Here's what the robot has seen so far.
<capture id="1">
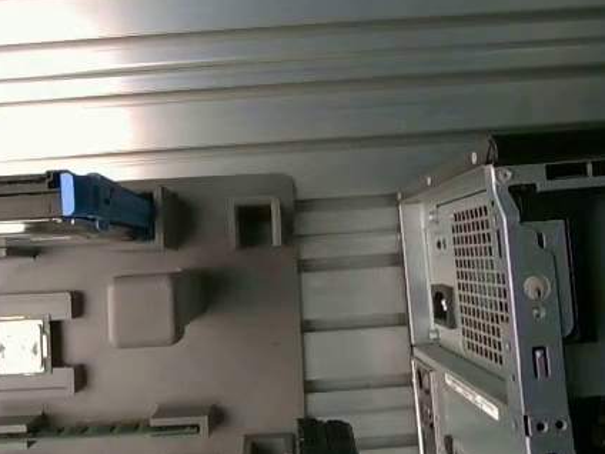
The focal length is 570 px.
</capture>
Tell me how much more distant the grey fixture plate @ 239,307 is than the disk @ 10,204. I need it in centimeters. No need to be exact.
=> 15
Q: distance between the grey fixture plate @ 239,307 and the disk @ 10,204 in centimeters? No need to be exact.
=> 18
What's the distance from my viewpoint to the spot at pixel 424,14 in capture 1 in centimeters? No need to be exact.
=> 39
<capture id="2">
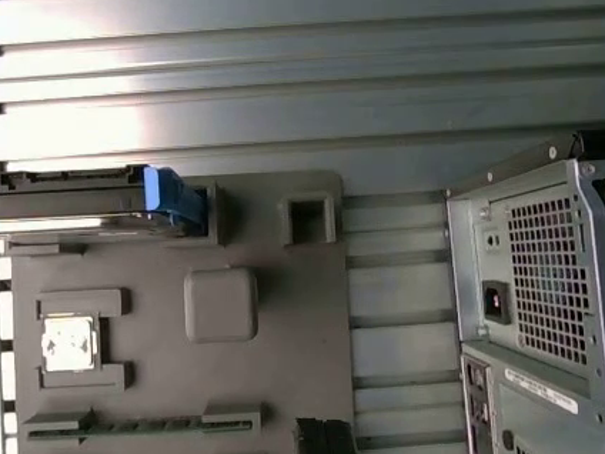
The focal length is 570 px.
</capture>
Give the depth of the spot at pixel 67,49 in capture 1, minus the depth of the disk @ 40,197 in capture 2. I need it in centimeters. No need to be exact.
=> 16
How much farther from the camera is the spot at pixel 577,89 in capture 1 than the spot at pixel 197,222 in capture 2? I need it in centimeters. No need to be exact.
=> 8
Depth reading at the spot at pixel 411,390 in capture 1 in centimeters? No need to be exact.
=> 37
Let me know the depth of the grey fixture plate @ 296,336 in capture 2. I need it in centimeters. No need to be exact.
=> 37
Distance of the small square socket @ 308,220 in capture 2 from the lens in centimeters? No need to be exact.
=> 36
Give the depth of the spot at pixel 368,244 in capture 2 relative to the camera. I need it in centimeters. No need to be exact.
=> 38
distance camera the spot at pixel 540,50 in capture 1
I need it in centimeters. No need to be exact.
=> 39
